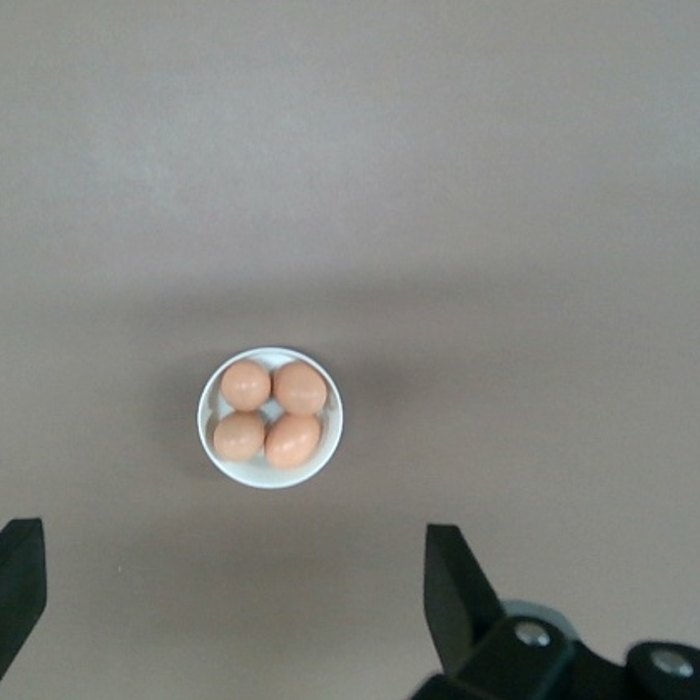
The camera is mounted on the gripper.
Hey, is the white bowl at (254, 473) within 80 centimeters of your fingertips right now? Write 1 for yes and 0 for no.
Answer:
1
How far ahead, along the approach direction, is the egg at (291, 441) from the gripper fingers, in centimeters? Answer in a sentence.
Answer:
Projected onto the approach axis, the distance from the fingertips to the egg at (291, 441) comes to 35.8 centimeters.
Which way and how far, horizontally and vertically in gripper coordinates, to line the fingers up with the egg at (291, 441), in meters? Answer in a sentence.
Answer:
In the gripper frame, pointing the fingers straight at the egg at (291, 441) calls for a shift of 0.021 meters right and 0.097 meters down.
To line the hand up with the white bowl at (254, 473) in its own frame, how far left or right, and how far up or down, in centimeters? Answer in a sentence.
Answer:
Aligning the claw with the white bowl at (254, 473) in gripper coordinates takes 1.0 centimeters left and 12.8 centimeters down.
